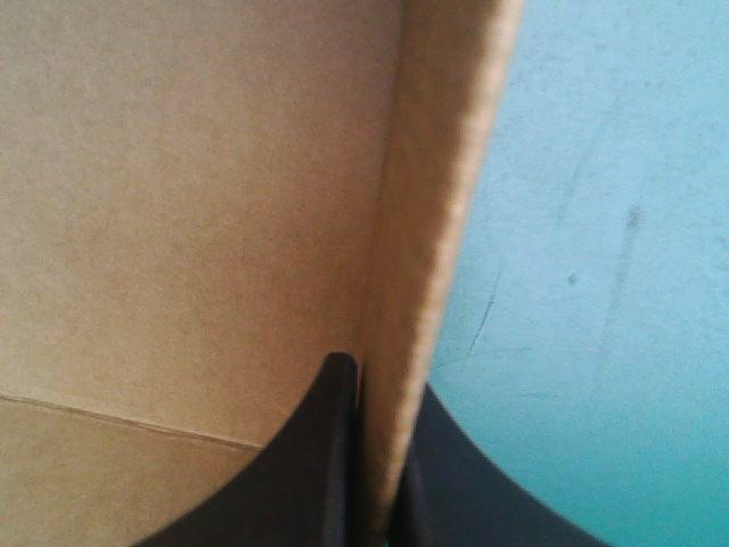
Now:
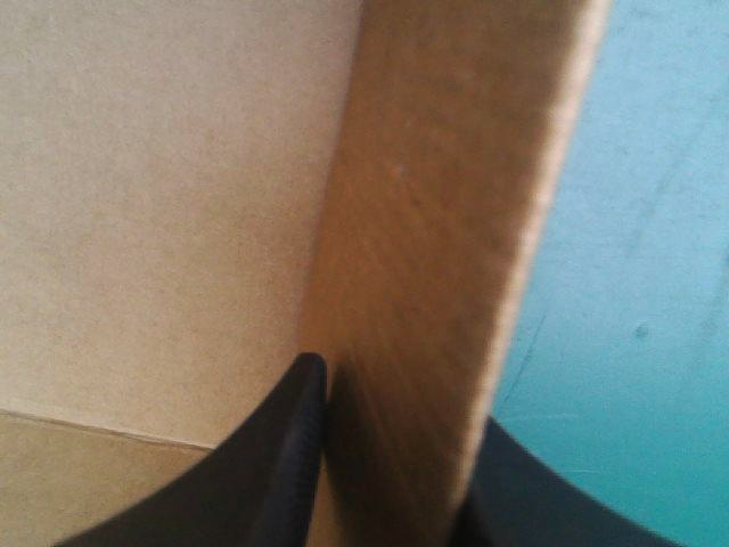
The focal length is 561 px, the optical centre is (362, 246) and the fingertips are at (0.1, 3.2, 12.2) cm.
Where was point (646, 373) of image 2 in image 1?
[577, 312]
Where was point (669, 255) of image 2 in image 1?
[587, 222]
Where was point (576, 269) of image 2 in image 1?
[522, 235]
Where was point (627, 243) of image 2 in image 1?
[556, 214]
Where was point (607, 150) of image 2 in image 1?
[537, 149]
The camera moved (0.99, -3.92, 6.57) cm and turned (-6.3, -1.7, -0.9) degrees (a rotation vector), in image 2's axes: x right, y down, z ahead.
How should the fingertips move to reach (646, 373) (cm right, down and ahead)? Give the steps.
Same point in image 1: (577, 312)
Lens distortion: small
Corrected for the turn = (577, 312) rotated by (6.3, 1.7, 0.9) degrees = (594, 254)
Parallax in y = 254 - 373 = -119 px
Pixels from centre = 254 - 246 = 8 px
Depth = (focal length × move down - pixels from centre × move ahead) / parallax = (561 × (-3.92) - 8 × 6.57) / (-119) = (-2199.12 - 52.56) / (-119) = -2251.68 / (-119) = 18.9 cm
Right of the camera ≈ 9.4 cm
Down from the camera ≈ 4.2 cm
From the fingertips = (right, down, depth) - fingertips = (9.4, 4.2, 18.9) - (0.1, 3.2, 12.2) = (9.3, 1.0, 6.7) cm
Would closing now pinch that exact spot? no
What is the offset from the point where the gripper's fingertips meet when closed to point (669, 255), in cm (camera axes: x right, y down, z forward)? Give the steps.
Same point in image 1: (587, 222)
Lens distortion: small
Corrected for the turn = (587, 222) rotated by (6.3, 1.7, 0.9) degrees = (610, 163)
Parallax in y = 163 - 255 = -92 px
Pixels from centre = 163 - 246 = -83 px
Depth = (focal length × move down - pixels from centre × move ahead) / parallax = (561 × (-3.92) - (-83) × 6.57) / (-92) = (-2199.12 - (-545.31)) / (-92) = -1653.81 / (-92) = 18.0 cm
Right of the camera ≈ 9.7 cm
Down from the camera ≈ 0.3 cm
From the fingertips = (right, down, depth) - fingertips = (9.7, 0.3, 18.0) - (0.1, 3.2, 12.2) = (9.6, -2.9, 5.8) cm
Would closing now pinch that exact spot? no
